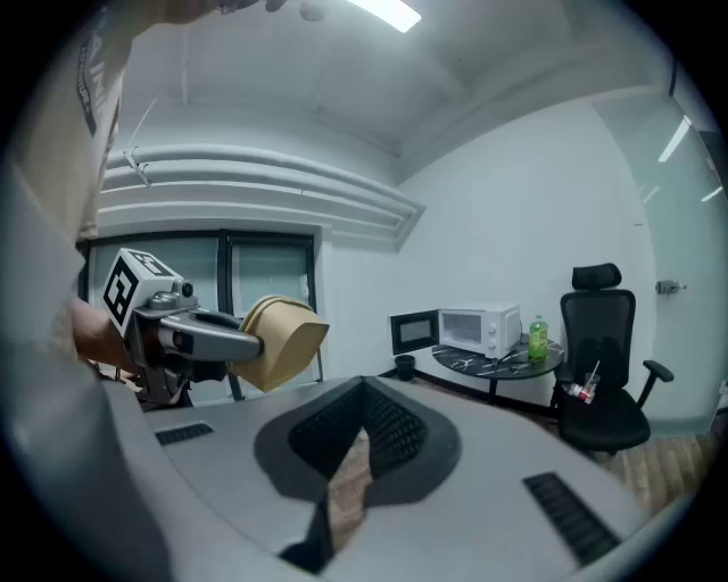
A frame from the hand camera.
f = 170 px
* **the spot at pixel [496, 274] distance from lens:** 4.0 feet.
* **spatial distance the container at [281, 342] to the spot at pixel [496, 274]:** 5.2 feet.
* **the microwave at [486, 331] vs the container at [281, 342] farther:** The microwave.
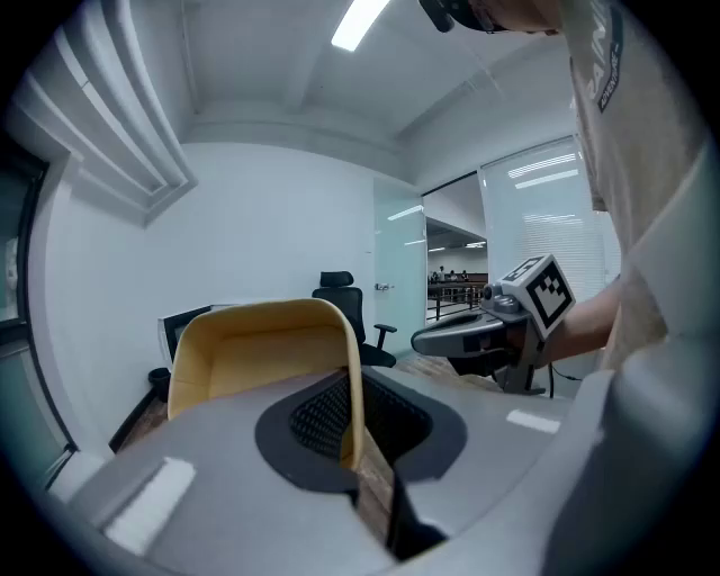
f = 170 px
* **the spot at pixel [255, 295] distance from lens:** 4.6 feet.
* **spatial distance the spot at pixel [255, 295] to the container at [264, 352]:** 5.0 feet.
* **the spot at pixel [503, 237] vs the container at [264, 352] farther:** The spot at pixel [503, 237].
